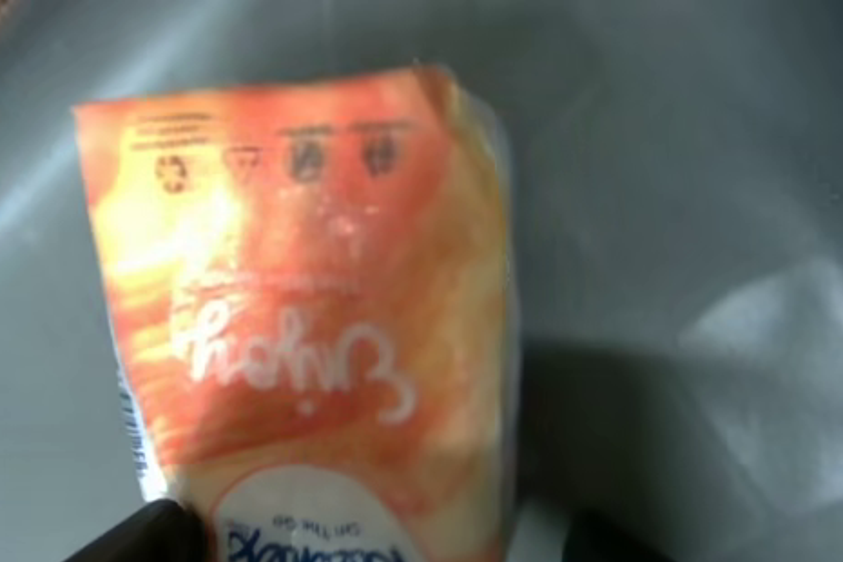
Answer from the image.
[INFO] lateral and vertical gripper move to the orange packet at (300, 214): Left: 1 cm, up: 5 cm
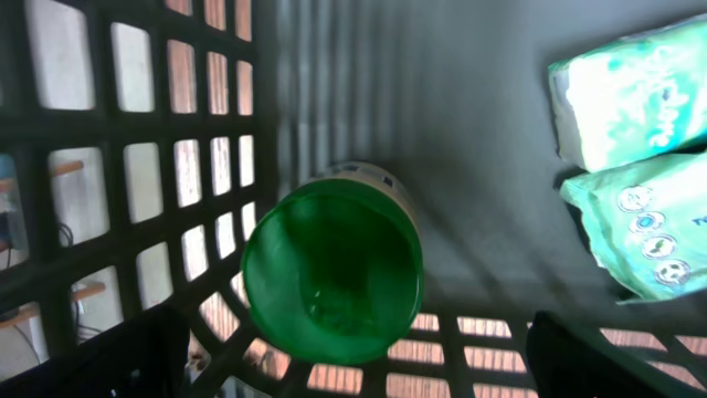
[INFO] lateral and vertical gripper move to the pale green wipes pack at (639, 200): Right: 13 cm, up: 0 cm
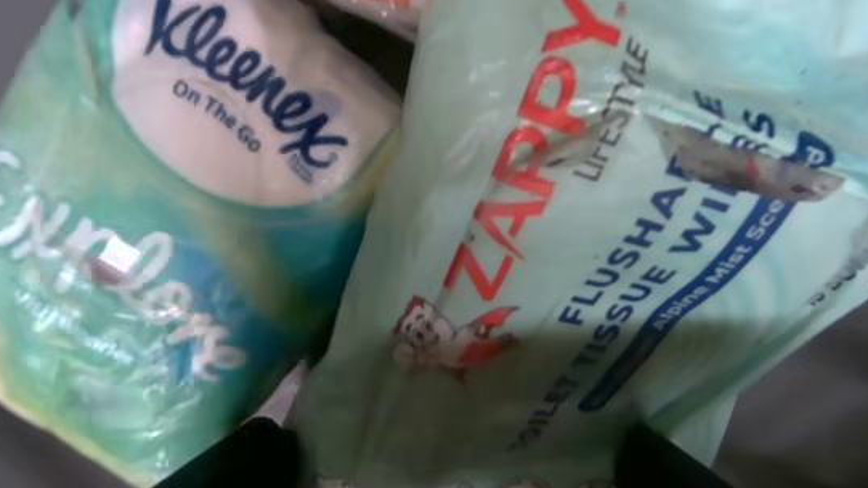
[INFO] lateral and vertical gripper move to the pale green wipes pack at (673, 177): Right: 3 cm, up: 6 cm
